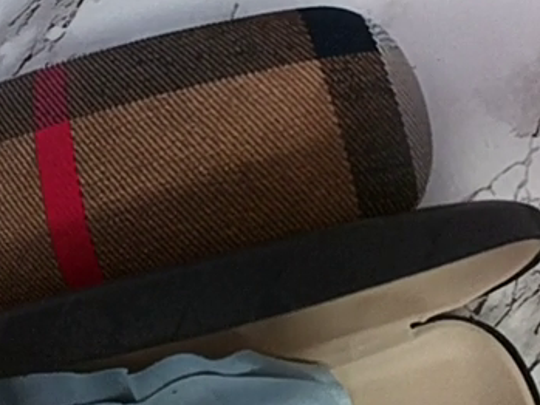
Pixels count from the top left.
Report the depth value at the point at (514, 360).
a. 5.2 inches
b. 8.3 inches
a.
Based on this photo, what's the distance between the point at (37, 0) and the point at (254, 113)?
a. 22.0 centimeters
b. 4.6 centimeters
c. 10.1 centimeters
c.
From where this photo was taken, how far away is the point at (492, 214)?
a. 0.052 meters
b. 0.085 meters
b.
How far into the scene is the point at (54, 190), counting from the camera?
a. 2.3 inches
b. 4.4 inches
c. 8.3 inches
b.
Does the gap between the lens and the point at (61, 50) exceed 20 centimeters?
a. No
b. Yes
a.
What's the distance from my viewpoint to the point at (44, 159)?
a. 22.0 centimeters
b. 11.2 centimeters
b.
